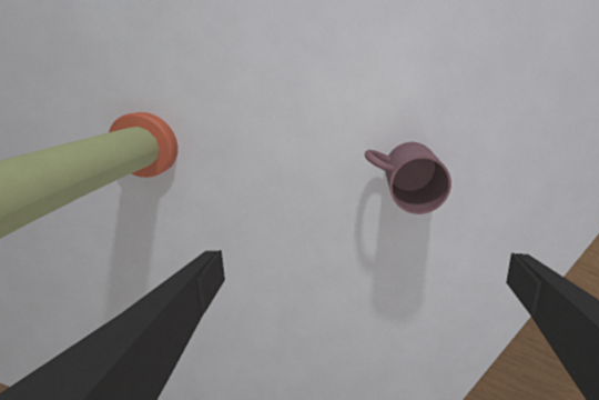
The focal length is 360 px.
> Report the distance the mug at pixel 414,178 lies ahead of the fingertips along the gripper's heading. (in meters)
0.382 m
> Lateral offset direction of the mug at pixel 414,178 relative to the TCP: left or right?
right
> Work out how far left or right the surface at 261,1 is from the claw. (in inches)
left by 4.6 in
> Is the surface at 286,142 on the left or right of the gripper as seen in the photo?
left
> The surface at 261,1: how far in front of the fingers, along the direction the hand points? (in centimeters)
39.0 cm
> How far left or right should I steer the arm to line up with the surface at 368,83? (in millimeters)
right by 19 mm
